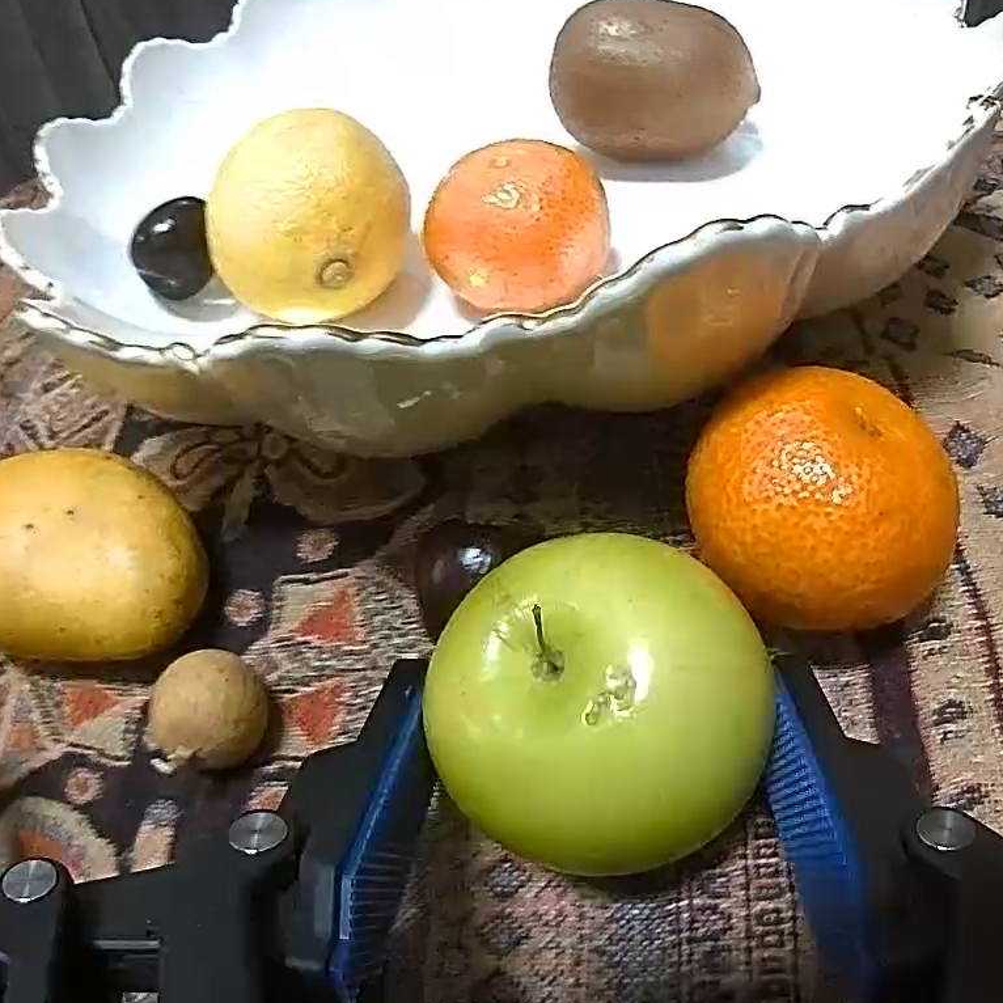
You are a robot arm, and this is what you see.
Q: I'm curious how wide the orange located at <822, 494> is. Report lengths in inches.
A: 1.8 in
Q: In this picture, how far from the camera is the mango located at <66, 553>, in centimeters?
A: 13.6 cm
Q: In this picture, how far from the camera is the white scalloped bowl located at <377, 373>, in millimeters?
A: 114 mm
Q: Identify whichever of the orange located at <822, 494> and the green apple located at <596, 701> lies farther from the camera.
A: the orange
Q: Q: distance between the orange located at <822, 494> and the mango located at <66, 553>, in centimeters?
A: 14.2 cm
